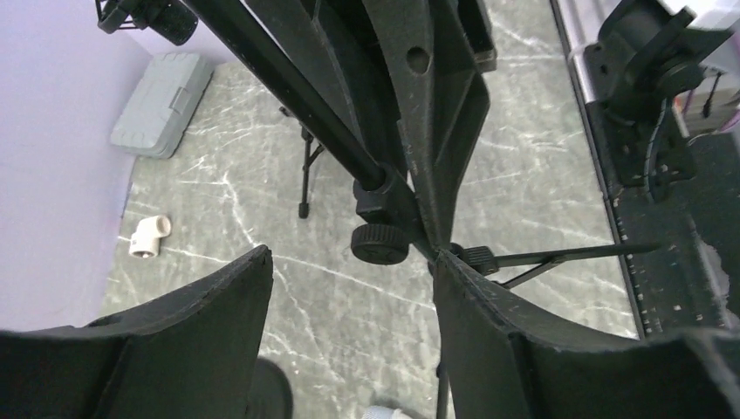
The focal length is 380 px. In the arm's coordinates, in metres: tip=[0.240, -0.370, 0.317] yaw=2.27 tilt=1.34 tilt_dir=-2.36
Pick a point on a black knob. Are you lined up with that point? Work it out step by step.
Black knob: at (379, 239)
Where the gripper would land if it went straight down: (354, 256)
Gap right in the picture ≈ 0.012 m
Gap up in the picture ≈ 0.005 m
Picture right, in the arm's axes = (cos(yaw), sin(yaw)) = (cos(2.27), sin(2.27)) = (-0.644, 0.765)
Picture up, in the arm's axes = (-sin(yaw), cos(yaw)) = (-0.765, -0.644)
Move = gap right × picture right + gap up × picture up = 0.012 × (-0.644, 0.765) + 0.005 × (-0.765, -0.644) = (-0.012, 0.006) m
Target = tip + move = (0.240, -0.370) + (-0.012, 0.006) = (0.228, -0.364) m
Distance to move = √((-0.012)² + 0.006²) = 0.013 m
Lined up (within 0.02 m)? 0.013 < 0.02, so yes
